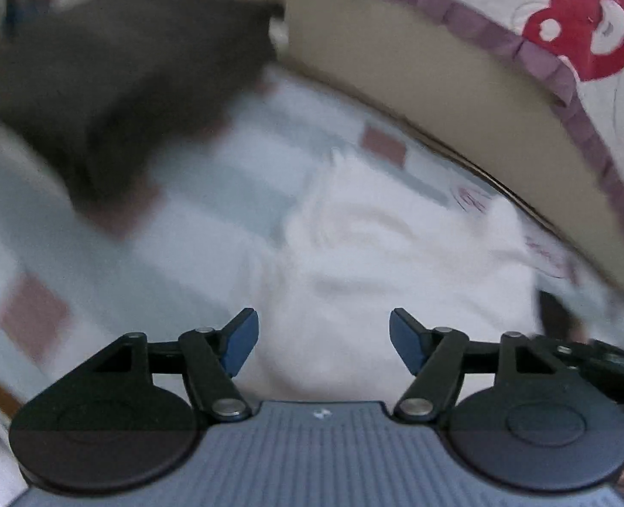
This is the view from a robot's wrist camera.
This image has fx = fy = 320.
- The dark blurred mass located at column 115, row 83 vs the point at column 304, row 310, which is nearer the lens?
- The dark blurred mass located at column 115, row 83.
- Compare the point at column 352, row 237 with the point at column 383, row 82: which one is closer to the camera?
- It's the point at column 352, row 237.
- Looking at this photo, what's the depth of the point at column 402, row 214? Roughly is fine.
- About 0.32 m.
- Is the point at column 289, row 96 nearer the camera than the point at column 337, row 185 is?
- No.
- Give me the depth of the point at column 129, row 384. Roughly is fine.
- I'd estimate 0.06 m.
